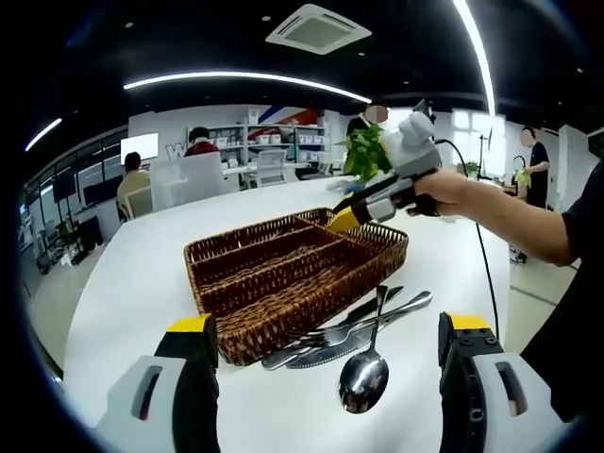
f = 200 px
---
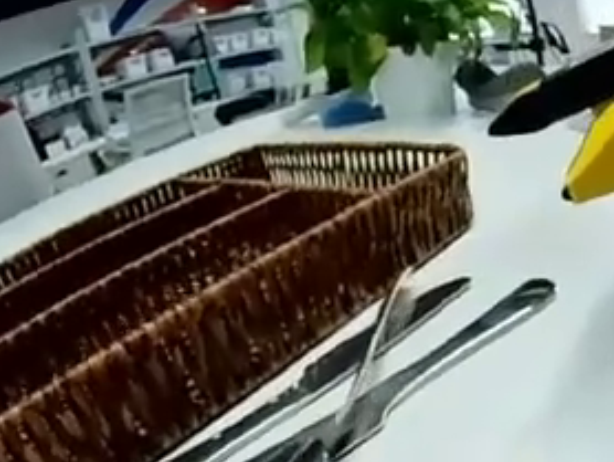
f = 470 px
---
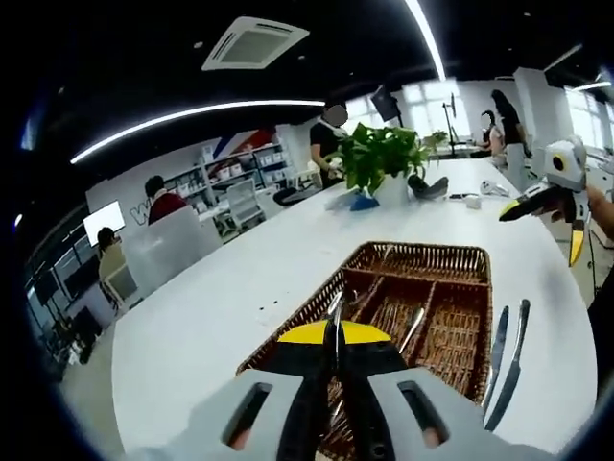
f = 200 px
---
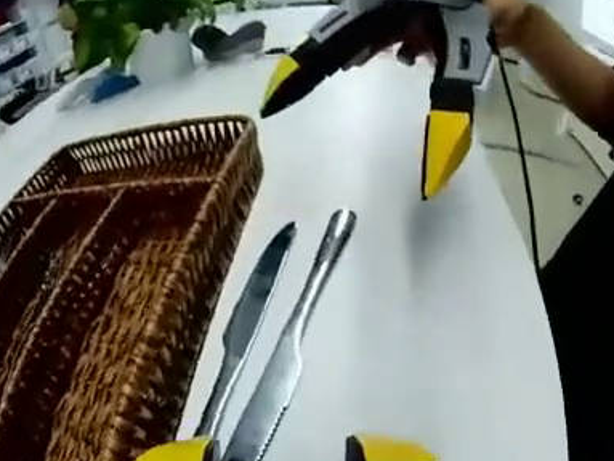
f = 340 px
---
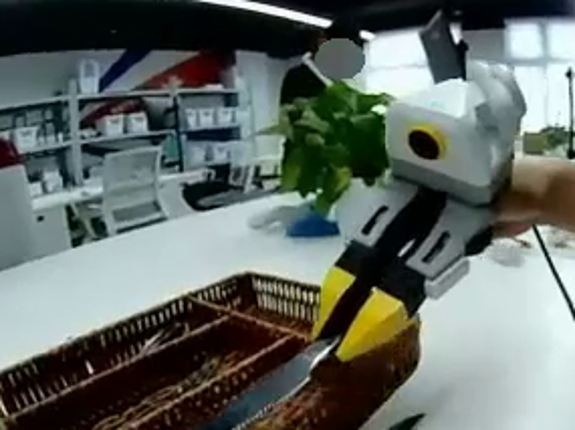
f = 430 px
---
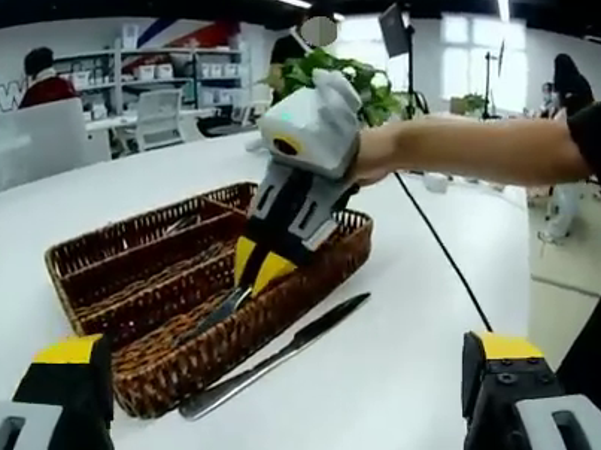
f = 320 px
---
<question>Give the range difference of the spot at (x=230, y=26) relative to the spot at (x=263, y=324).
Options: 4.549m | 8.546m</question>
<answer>4.549m</answer>
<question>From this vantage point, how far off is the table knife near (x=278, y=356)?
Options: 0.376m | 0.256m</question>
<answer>0.256m</answer>
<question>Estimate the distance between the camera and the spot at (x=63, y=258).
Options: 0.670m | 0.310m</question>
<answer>0.310m</answer>
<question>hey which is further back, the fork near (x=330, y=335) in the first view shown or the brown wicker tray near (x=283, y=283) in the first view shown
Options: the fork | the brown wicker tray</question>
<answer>the brown wicker tray</answer>
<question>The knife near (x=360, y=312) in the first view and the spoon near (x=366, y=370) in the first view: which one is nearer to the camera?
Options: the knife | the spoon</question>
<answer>the spoon</answer>
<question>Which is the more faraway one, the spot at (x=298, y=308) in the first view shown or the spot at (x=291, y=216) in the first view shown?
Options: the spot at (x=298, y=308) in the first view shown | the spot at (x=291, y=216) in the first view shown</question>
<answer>the spot at (x=291, y=216) in the first view shown</answer>
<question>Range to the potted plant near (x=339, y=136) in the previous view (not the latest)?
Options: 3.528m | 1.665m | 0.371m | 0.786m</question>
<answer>0.786m</answer>
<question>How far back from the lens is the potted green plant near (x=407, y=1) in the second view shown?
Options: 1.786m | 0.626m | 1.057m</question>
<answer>0.626m</answer>
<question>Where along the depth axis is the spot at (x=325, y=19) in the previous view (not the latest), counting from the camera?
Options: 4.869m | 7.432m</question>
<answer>4.869m</answer>
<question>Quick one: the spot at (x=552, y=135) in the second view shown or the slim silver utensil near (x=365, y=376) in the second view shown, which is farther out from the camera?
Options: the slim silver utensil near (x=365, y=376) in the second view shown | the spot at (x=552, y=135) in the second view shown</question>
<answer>the spot at (x=552, y=135) in the second view shown</answer>
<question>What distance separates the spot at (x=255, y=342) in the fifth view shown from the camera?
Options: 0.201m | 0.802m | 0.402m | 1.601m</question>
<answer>0.402m</answer>
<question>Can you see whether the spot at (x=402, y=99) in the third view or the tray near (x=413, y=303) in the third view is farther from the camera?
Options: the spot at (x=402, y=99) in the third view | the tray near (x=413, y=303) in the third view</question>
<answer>the spot at (x=402, y=99) in the third view</answer>
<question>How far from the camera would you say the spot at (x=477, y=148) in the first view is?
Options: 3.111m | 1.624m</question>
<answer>3.111m</answer>
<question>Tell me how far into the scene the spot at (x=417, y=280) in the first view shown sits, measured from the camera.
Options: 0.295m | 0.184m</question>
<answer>0.295m</answer>
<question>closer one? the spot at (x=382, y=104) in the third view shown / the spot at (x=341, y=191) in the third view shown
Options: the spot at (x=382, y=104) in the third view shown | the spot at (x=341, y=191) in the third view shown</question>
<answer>the spot at (x=341, y=191) in the third view shown</answer>
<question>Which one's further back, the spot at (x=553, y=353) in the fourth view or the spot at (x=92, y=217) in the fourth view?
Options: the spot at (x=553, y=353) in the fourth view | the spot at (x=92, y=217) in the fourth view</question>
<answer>the spot at (x=92, y=217) in the fourth view</answer>
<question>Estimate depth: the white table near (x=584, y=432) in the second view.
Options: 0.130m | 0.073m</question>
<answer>0.130m</answer>
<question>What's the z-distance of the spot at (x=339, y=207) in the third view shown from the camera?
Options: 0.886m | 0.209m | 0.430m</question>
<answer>0.886m</answer>
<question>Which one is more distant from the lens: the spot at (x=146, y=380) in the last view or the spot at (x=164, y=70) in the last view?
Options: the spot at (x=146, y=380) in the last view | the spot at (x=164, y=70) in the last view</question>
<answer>the spot at (x=164, y=70) in the last view</answer>
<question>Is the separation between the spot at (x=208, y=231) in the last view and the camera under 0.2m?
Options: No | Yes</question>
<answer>No</answer>
